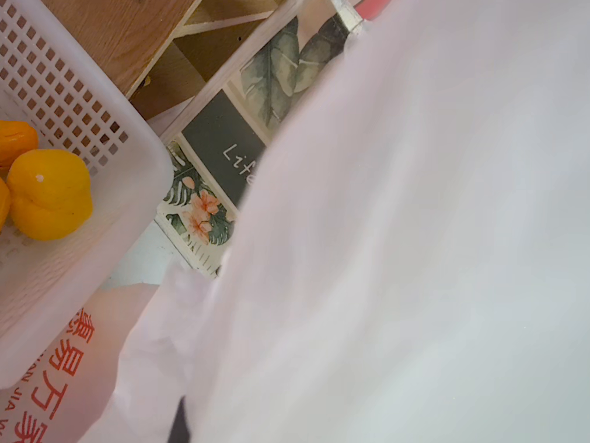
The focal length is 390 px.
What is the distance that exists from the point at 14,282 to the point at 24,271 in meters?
0.014

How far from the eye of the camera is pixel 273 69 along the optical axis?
334mm

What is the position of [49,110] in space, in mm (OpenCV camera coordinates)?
(-203, -87, 285)

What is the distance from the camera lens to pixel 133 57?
285 millimetres

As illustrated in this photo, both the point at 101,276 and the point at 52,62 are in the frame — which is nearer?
the point at 101,276

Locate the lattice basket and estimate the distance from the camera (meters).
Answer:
(10,35), 0.264 meters

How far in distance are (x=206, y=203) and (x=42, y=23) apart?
0.686ft

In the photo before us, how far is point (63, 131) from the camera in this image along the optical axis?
0.292 metres

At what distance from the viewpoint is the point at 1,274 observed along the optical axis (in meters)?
0.245

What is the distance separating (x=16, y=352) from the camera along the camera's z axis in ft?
0.510

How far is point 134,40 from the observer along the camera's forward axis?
27.8cm

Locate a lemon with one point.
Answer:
(49, 193)

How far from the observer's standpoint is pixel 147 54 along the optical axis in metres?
0.281

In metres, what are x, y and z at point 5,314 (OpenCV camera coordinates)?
(-0.159, 0.049, 0.188)

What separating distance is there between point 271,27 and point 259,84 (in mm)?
44

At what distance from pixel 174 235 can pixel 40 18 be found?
0.233 metres

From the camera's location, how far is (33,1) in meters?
0.258
